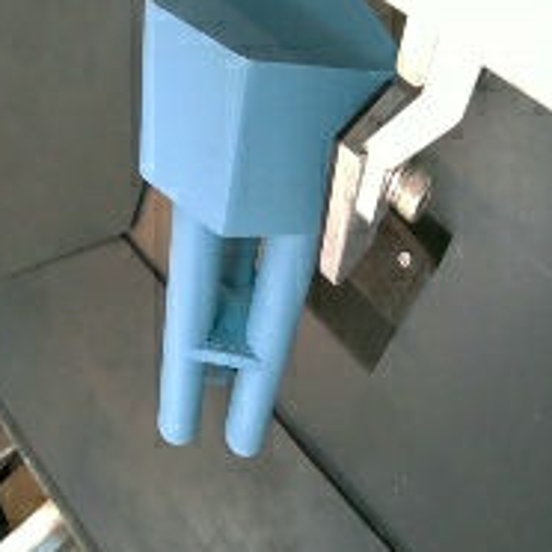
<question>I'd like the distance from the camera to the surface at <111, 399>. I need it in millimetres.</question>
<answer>About 507 millimetres from the camera.</answer>
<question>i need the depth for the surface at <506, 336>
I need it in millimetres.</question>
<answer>393 millimetres or so.</answer>
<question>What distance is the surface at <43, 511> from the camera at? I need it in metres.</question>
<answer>Looks like 0.520 metres.</answer>
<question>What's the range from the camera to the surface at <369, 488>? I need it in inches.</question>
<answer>Maybe 18.9 inches.</answer>
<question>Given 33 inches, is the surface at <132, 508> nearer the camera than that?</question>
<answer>Yes</answer>
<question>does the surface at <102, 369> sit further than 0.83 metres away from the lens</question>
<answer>No</answer>
